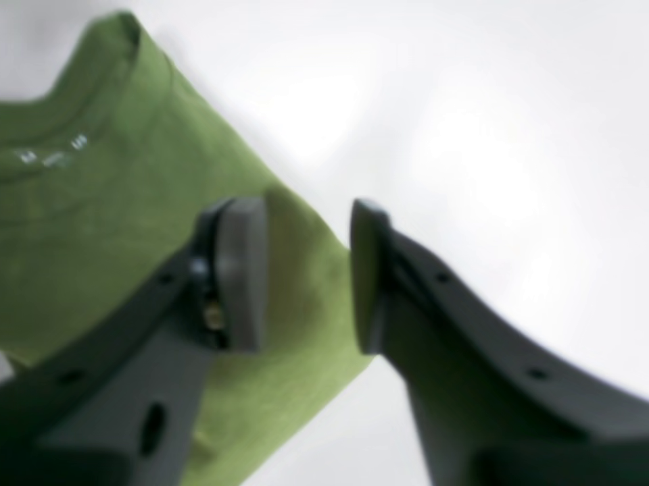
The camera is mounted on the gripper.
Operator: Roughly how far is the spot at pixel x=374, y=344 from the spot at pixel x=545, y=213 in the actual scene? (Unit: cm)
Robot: roughly 20.3 cm
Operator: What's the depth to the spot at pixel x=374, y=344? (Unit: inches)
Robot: Roughly 3.8 in.
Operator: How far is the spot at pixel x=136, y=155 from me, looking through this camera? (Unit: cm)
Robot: Maybe 19.1 cm.
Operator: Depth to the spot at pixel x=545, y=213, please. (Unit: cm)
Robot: 24.7 cm or so.
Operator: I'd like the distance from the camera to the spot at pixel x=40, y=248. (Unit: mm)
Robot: About 174 mm.
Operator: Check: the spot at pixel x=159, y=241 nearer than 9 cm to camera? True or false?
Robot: False
